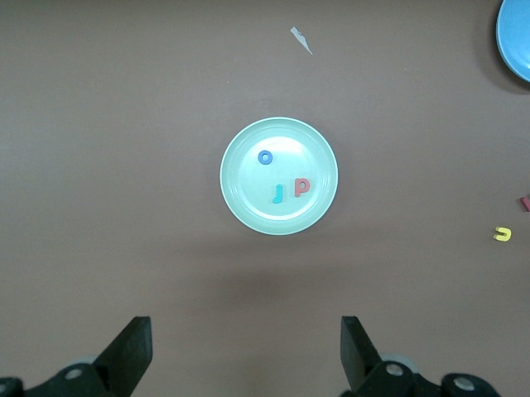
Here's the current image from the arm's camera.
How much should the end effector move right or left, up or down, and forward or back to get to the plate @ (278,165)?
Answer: 2.9 centimeters right, 9.2 centimeters up, 40.1 centimeters forward
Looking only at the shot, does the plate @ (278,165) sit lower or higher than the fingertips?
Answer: higher
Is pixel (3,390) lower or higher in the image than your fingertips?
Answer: lower
